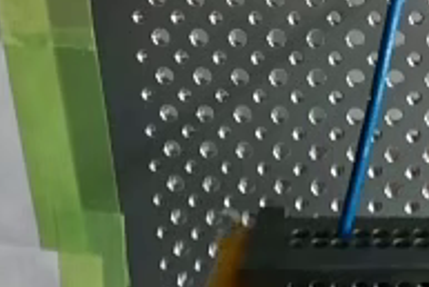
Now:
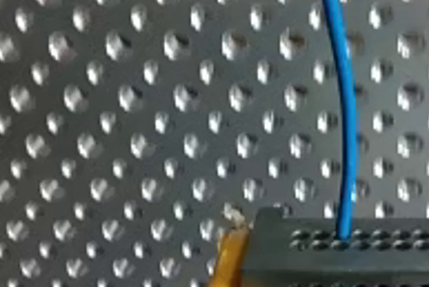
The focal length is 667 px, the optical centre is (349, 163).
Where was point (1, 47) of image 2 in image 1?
out of view
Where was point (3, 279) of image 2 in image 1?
out of view
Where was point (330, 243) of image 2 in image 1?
on the gripper
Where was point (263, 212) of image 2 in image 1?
on the gripper
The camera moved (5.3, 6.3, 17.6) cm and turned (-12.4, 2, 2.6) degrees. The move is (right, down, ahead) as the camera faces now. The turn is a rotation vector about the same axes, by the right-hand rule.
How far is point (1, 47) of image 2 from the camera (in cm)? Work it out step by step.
In image 1: out of view, so can't triangulate
Estimated depth ≈ 23.5 cm
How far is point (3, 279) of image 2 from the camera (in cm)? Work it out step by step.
In image 1: out of view, so can't triangulate
Estimated depth ≈ 29.0 cm
